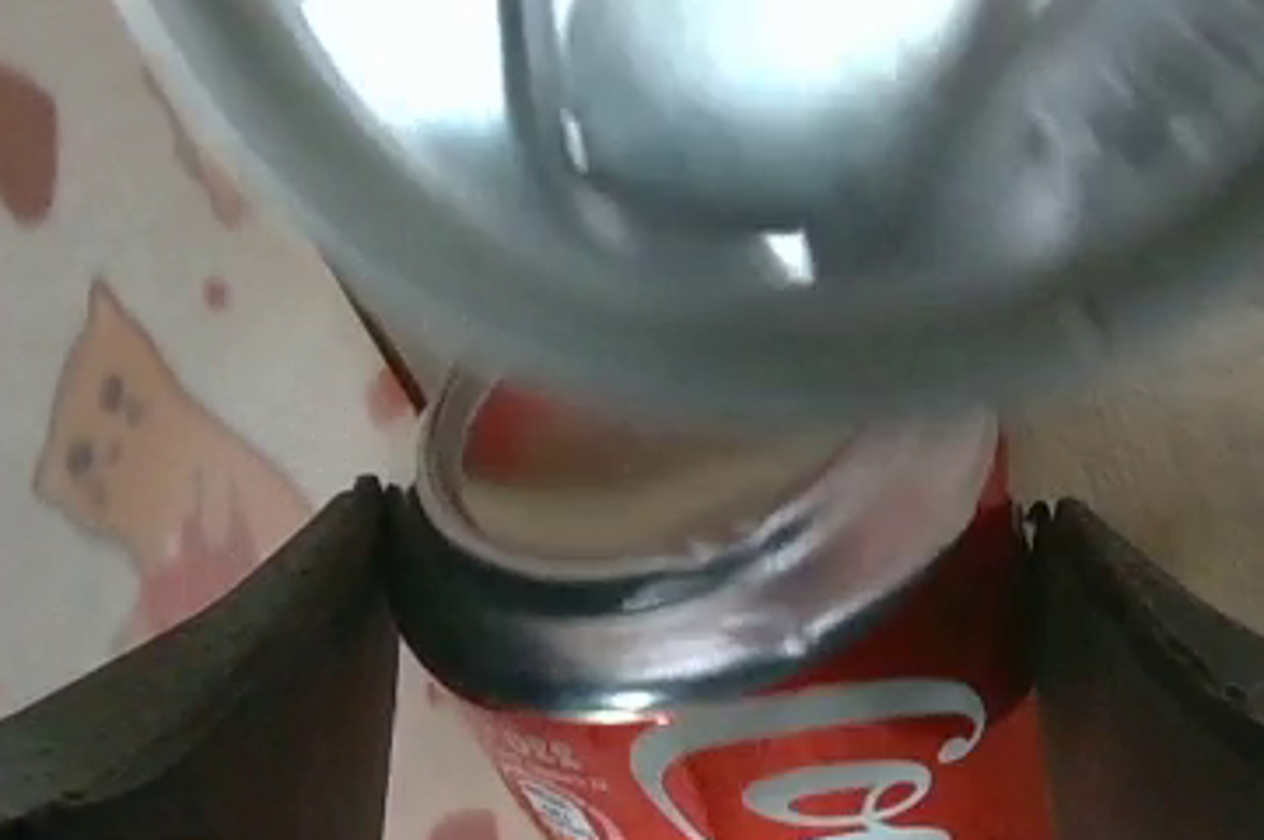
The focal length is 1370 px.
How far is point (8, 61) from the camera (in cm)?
13.1
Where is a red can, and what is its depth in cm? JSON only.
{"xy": [730, 659], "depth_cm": 11.8}
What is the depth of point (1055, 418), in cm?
19.2
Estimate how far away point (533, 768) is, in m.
0.130
